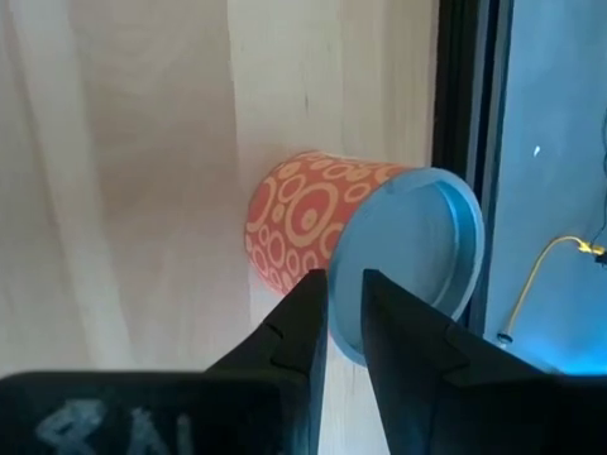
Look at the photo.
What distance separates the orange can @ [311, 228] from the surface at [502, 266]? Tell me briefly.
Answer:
I'd say 189.0 centimeters.
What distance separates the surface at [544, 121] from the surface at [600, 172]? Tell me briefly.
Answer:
I'd say 61.1 centimeters.
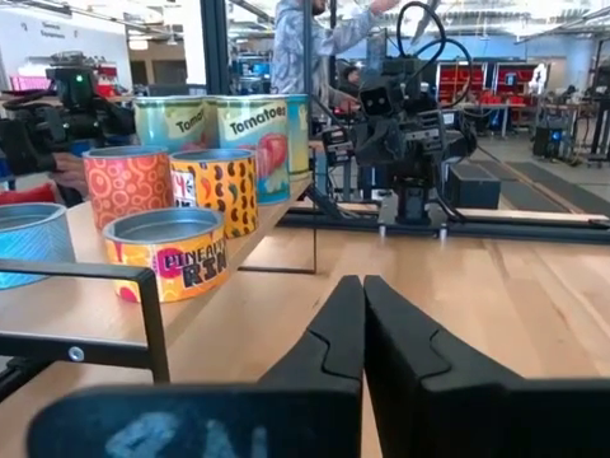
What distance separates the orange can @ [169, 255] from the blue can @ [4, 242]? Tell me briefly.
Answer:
I'd say 9.3 centimeters.
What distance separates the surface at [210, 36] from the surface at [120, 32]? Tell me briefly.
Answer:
I'd say 478.8 centimeters.
